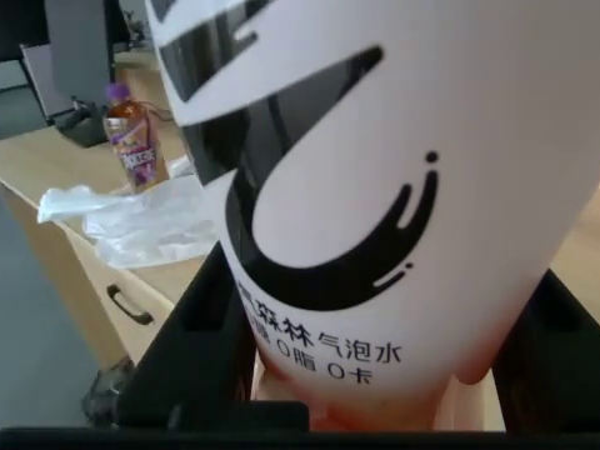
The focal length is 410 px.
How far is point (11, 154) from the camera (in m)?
1.156
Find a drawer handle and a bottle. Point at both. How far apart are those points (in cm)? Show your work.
Drawer handle: pixel (145, 320), depth: about 58.5 cm
Bottle: pixel (129, 124), depth: about 55.6 cm
Offset in the image plane: about 27.6 cm
Depth offset = 58.5 - 55.6 = 2.9 cm
Straight-line distance = sqrt(offset in the image plane^2 + depth offset^2) = sqrt(27.6^2 + 2.9^2) = 27.8 cm
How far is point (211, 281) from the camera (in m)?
0.093
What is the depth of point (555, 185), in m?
0.053
